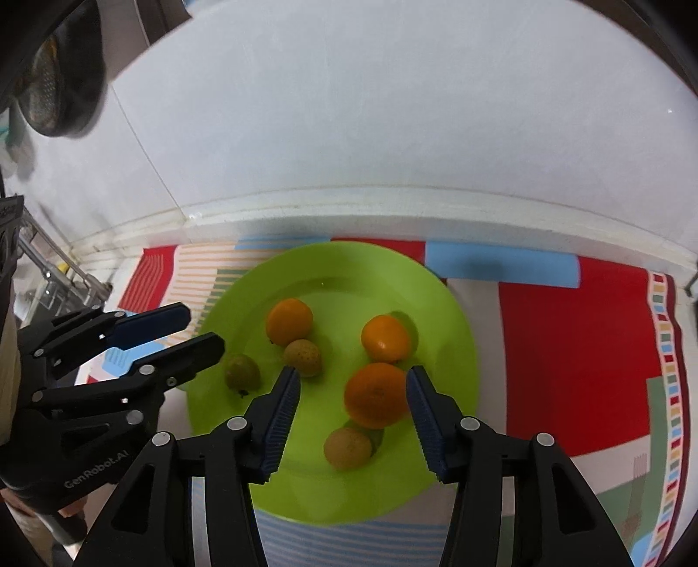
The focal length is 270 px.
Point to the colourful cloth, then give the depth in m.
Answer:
[568,350], 0.164 m

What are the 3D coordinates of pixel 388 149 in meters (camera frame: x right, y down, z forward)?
(0.027, -0.113, 0.178)

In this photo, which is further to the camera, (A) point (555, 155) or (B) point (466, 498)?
(A) point (555, 155)

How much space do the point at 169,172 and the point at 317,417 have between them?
0.908 feet

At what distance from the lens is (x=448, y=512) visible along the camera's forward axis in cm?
12.5

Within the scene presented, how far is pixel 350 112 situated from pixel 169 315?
17.9 centimetres

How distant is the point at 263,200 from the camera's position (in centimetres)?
23.8

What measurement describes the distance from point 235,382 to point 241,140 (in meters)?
0.193

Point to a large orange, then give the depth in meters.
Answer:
(377, 395), 0.144 meters

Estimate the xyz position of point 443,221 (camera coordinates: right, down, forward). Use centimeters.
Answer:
(7.5, -6.5, 20.8)

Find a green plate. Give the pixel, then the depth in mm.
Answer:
[314, 271], 227 mm

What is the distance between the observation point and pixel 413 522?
0.125 meters

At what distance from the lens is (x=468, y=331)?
0.171 metres

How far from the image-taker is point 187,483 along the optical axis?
2.21 inches

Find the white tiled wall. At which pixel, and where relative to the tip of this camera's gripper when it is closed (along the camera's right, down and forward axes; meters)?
(350, 131), offset (-0.003, -0.160, 0.040)

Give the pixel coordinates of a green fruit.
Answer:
(241, 370)

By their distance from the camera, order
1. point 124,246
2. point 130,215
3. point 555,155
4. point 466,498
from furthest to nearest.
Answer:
1. point 124,246
2. point 130,215
3. point 555,155
4. point 466,498

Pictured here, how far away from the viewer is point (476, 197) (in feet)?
0.640

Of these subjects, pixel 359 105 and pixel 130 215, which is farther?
pixel 130 215

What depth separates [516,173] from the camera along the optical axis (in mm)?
166

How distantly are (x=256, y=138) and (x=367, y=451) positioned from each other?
0.785 feet

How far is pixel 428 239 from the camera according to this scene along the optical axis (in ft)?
0.734
